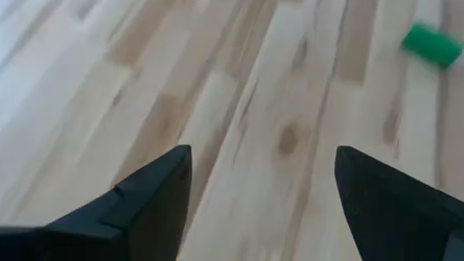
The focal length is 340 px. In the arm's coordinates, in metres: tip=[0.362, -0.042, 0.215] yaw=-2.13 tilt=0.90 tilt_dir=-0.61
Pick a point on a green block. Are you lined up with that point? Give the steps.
Green block: at (425, 42)
Where the gripper would land if lowered straight down: (235, 256)
Offset right in the image ≈ 0.233 m
Offset up in the image ≈ 0.240 m
Image right, in the arm's axes = (cos(yaw), sin(yaw)) = (cos(-2.13), sin(-2.13)) = (-0.531, -0.848)
Image up, in the arm's axes = (-sin(yaw), cos(yaw)) = (0.848, -0.531)
Move = offset right × image right + offset up × image up = 0.233 × (-0.531, -0.848) + 0.240 × (0.848, -0.531) = (0.080, -0.325) m
New position = tip + move = (0.362, -0.042) + (0.080, -0.325) = (0.442, -0.367) m
Length of the move = √(0.080² + (-0.325)²) = 0.335 m
Lined up (within 0.02 m)? 0.335 ≥ 0.02, so no
